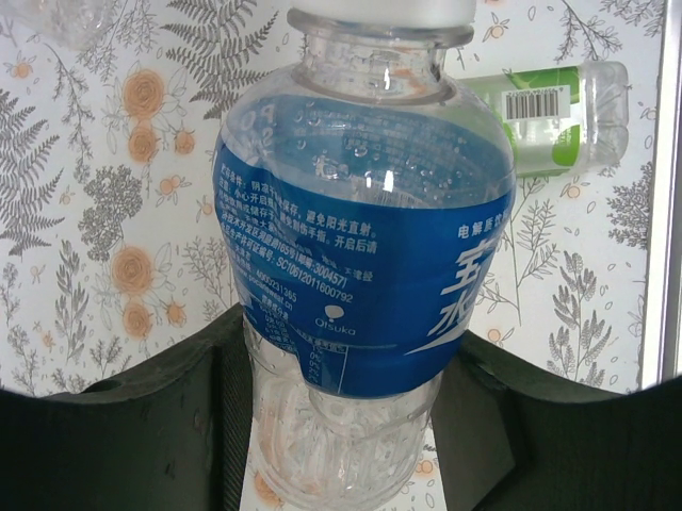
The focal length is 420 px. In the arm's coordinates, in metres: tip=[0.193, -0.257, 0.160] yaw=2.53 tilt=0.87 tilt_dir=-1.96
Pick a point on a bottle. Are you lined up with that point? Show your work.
Bottle: pixel (363, 204)
Spot straight below the gripper: (340, 308)
Offset right in the picture ≈ 0.026 m
Offset up in the picture ≈ 0.029 m
Picture right, in the arm's axes = (cos(yaw), sin(yaw)) = (cos(2.53), sin(2.53)) = (-0.819, 0.574)
Picture up, in the arm's axes = (-sin(yaw), cos(yaw)) = (-0.574, -0.819)
Move = offset right × picture right + offset up × picture up = 0.026 × (-0.819, 0.574) + 0.029 × (-0.574, -0.819) = (-0.038, -0.009) m
Goal = tip + move = (0.193, -0.257) + (-0.038, -0.009) = (0.155, -0.266) m
Length of the move = √((-0.038)² + (-0.009)²) = 0.039 m
Lined up (within 0.02 m)? 0.039 ≥ 0.02, so no
